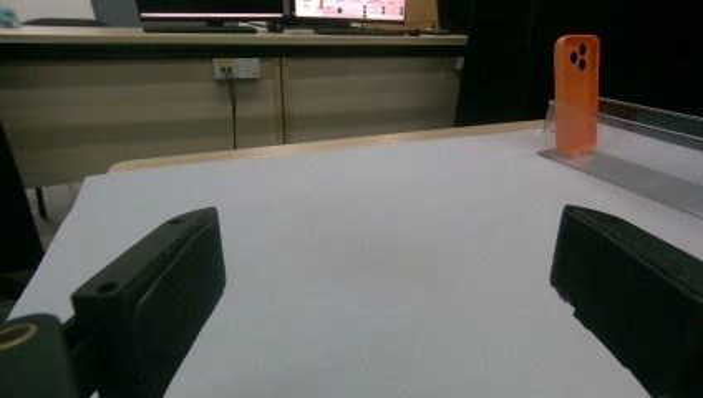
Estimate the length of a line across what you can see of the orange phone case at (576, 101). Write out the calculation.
Actual size ≈ 15.6 cm
Edge pixels: (576, 35), (576, 153)
Size in pixels = 153 − 35 = 118 px
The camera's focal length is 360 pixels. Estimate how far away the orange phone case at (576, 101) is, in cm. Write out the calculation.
Depth = focal length × actual size / size in pixels = 360 × 15.6 / 118 = 47.6 cm
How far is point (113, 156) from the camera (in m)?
1.340
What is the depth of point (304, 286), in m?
0.247
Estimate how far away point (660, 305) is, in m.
0.066
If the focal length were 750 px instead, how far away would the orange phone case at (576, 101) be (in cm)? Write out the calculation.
Depth = focal length × actual size / size in pixels = 750 × 15.6 / 118 = 99.2 cm
